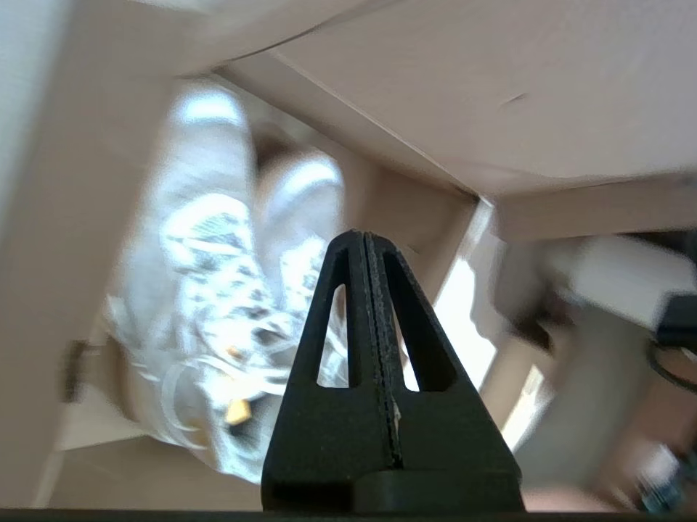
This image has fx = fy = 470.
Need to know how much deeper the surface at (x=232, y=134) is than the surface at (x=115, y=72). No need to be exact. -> roughly 7 cm
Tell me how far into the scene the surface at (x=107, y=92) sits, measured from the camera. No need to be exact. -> roughly 21 cm
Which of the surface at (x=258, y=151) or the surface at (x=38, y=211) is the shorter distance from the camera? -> the surface at (x=38, y=211)
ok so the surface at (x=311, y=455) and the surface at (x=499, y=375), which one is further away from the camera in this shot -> the surface at (x=499, y=375)
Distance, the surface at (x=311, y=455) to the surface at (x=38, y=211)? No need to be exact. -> roughly 23 cm
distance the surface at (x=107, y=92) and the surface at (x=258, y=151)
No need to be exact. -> roughly 15 cm
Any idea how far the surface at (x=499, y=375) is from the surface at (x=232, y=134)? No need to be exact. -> roughly 90 cm
